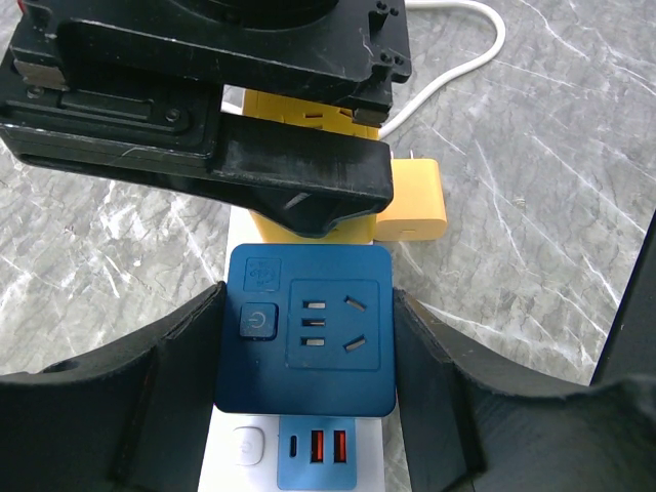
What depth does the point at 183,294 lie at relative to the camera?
0.239 m

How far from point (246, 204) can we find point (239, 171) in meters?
0.041

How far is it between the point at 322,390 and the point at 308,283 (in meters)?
0.036

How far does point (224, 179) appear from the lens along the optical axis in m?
0.106

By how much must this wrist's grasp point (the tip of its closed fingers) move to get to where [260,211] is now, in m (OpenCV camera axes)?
(-0.019, -0.032, 0.005)

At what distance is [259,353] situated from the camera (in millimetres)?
132

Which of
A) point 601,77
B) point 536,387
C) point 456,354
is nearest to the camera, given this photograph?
point 536,387

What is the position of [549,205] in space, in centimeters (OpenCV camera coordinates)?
(14.2, -2.7, 25.4)

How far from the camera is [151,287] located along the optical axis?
24.2cm

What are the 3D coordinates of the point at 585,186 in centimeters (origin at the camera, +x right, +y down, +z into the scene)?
(16.9, -4.1, 25.9)

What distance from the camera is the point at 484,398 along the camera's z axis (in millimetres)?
61

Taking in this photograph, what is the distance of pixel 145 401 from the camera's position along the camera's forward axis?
0.266 ft

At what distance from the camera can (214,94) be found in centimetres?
10.5

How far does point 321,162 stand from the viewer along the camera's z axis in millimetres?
114

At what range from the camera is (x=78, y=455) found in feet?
0.204

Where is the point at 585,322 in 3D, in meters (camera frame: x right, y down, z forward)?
(0.145, 0.041, 0.222)

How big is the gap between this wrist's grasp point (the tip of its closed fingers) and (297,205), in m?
0.034

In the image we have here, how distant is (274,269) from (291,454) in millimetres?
68

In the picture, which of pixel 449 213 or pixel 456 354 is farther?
pixel 449 213

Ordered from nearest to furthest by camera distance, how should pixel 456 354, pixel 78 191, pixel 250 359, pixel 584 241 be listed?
pixel 456 354
pixel 250 359
pixel 584 241
pixel 78 191

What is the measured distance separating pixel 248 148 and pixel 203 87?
0.063ft

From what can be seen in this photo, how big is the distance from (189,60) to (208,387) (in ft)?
0.300

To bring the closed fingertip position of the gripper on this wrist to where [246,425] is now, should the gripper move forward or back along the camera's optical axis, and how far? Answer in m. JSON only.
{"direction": "forward", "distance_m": 0.029}

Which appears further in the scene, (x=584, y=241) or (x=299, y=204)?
(x=584, y=241)

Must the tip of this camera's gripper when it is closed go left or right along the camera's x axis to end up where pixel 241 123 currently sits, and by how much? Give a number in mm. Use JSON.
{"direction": "left", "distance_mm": 18}

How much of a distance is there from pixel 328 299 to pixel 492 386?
0.262 ft
